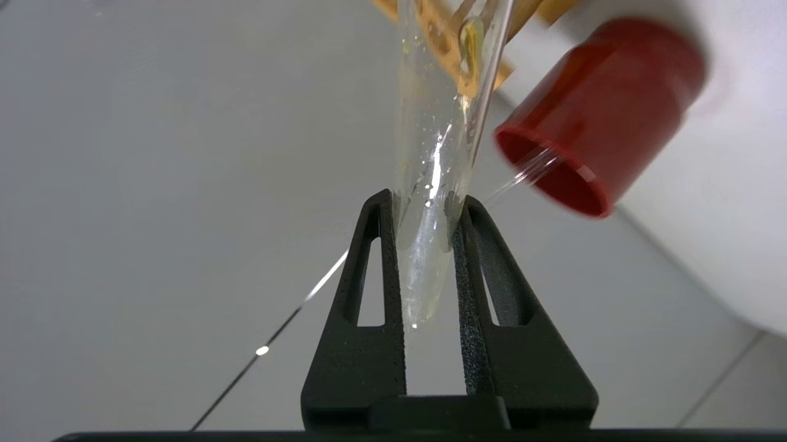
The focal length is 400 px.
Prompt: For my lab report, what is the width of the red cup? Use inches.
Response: 2.9 inches

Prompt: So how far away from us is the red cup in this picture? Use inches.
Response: 7.8 inches

